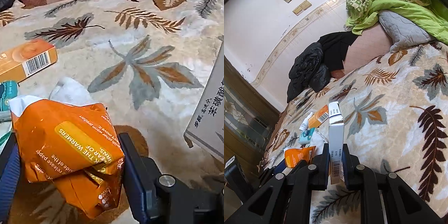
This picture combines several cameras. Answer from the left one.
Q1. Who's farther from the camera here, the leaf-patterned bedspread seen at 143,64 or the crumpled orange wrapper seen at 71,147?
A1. the leaf-patterned bedspread

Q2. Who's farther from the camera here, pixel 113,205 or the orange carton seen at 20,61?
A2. the orange carton seen at 20,61

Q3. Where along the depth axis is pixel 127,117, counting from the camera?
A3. 23.3 cm

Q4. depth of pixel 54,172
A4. 9.7 cm

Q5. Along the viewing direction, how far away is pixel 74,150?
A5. 9.7 cm

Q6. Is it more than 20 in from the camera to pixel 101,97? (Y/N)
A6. N

